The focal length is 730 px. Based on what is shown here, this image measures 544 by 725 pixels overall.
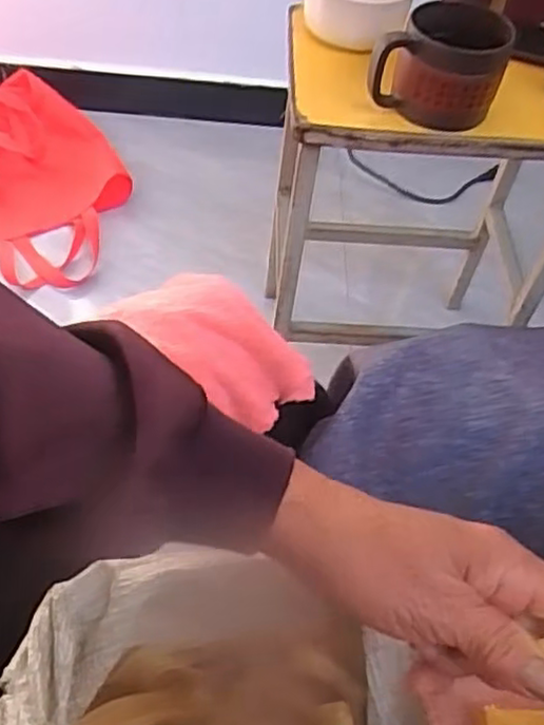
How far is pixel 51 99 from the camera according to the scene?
1378 mm

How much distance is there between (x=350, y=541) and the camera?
29.4cm

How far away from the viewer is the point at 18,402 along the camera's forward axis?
28.7 cm

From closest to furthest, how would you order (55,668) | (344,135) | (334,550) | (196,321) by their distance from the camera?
(334,550)
(55,668)
(196,321)
(344,135)

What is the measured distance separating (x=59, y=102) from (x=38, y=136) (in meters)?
0.078

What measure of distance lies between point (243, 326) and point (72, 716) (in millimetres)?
268

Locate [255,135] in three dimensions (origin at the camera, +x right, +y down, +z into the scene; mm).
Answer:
(-34, -451, 1477)

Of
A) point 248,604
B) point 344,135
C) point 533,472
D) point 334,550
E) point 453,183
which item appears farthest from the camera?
point 453,183

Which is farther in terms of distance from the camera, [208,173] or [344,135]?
[208,173]

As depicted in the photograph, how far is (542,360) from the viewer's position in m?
0.651

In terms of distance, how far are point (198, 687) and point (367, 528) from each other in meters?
0.197

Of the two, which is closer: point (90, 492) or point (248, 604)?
point (90, 492)

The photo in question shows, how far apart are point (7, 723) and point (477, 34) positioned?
66.1 centimetres

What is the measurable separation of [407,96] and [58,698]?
0.585m

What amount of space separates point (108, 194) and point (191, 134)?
314 millimetres

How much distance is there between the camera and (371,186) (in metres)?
1.411

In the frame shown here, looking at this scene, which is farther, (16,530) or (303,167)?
(303,167)

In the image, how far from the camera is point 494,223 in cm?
107.2

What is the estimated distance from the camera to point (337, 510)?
30.2 centimetres

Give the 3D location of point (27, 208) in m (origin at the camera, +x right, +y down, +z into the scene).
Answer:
(-0.419, -0.263, 1.242)

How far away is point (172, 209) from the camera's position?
1.337 meters

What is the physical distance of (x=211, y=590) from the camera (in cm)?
43.6

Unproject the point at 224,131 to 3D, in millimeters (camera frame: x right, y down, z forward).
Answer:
(-98, -462, 1483)
